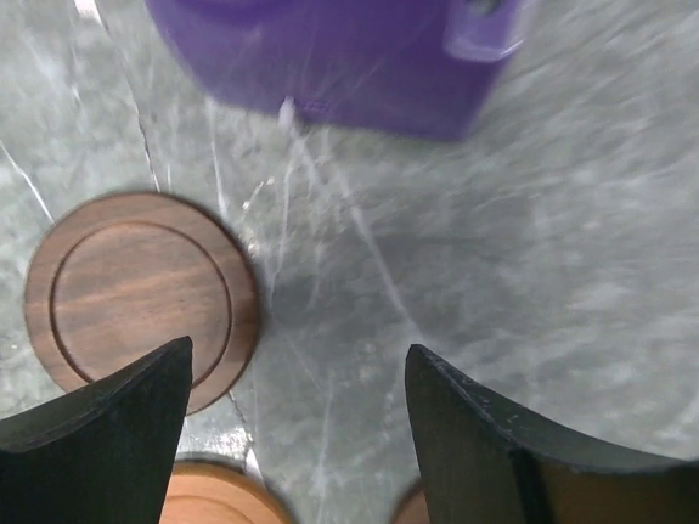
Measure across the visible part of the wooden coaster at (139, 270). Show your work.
Actual span ≈ 8.9 cm
Edge pixels: (28, 277), (259, 318)
Apparent span = √((259 - 28)² + (318 - 277)²) = 235 px
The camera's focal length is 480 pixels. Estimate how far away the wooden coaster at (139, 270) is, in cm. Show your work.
Depth = focal length · actual span / apparent span = 480 · 8.9 / 235 = 18.2 cm
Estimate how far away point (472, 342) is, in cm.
19.2
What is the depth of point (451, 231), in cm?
18.6
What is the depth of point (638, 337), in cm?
19.3
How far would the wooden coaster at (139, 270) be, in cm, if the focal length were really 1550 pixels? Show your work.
Depth = focal length · actual span / apparent span = 1550 · 8.9 / 235 = 58.7 cm
